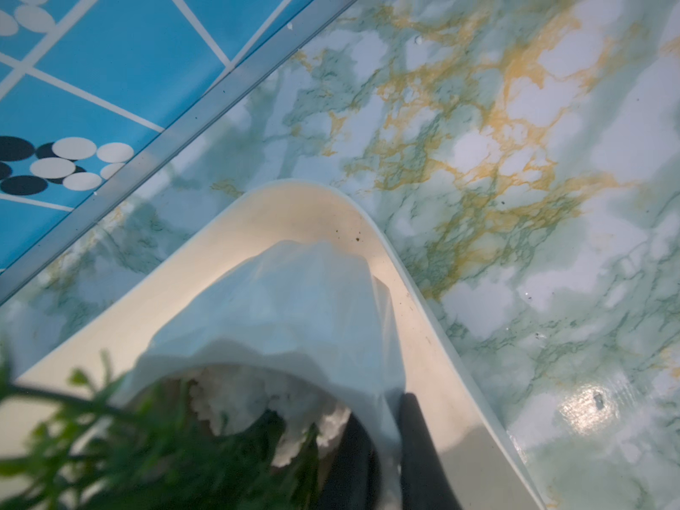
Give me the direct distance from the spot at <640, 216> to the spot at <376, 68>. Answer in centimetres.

Best guess: 20.0 cm.

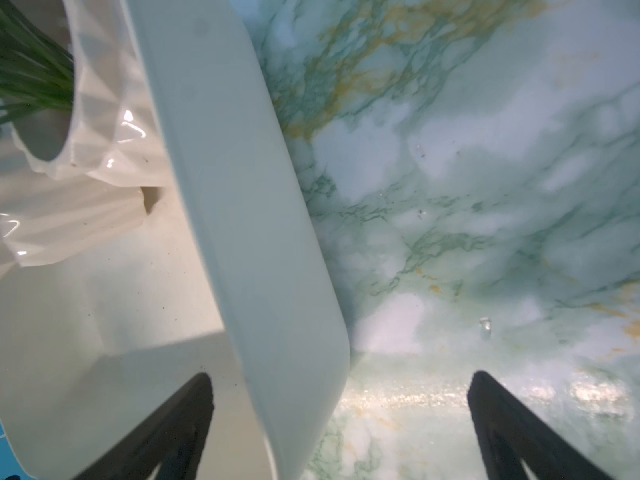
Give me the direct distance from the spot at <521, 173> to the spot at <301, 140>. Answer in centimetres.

Best guess: 10.4 cm.

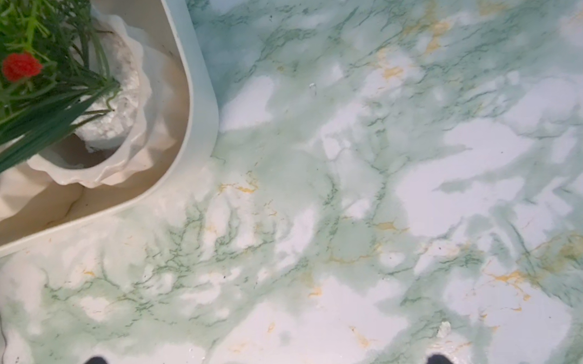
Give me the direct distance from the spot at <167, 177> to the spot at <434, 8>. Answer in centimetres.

Best guess: 20.0 cm.

